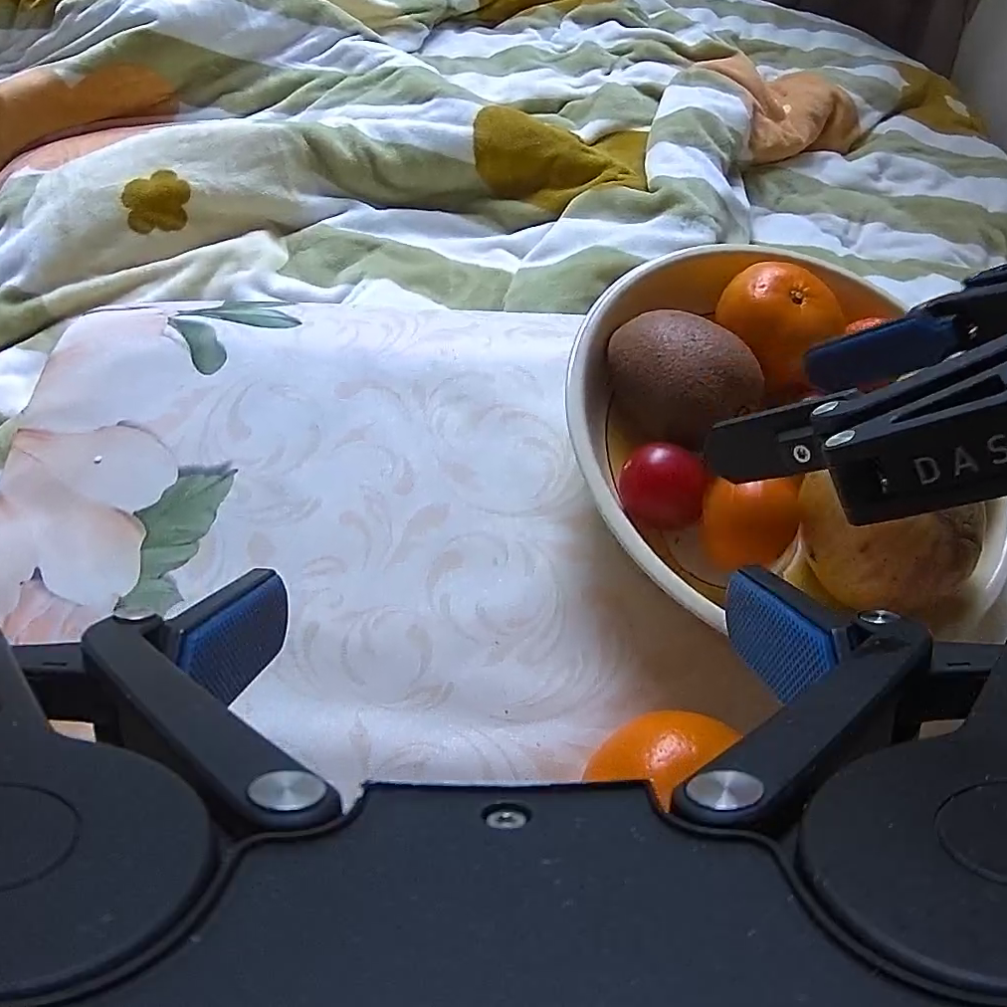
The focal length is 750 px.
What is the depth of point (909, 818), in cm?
5.2
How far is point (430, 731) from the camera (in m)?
0.218
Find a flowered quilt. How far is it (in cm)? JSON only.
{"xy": [387, 110], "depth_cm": 67.6}
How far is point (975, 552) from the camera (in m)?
0.209
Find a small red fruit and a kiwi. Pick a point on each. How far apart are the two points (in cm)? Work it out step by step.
Small red fruit: at (664, 484), depth ≈ 24.9 cm
Kiwi: at (681, 375), depth ≈ 26.3 cm
Offset in the image plane ≈ 3.9 cm
Depth offset = 26.3 - 24.9 = 1.4 cm
Distance = √(offset in the image plane² + depth offset²) = √(3.9² + 1.4²) = 4.1 cm
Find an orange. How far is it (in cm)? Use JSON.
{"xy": [780, 308], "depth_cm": 28.0}
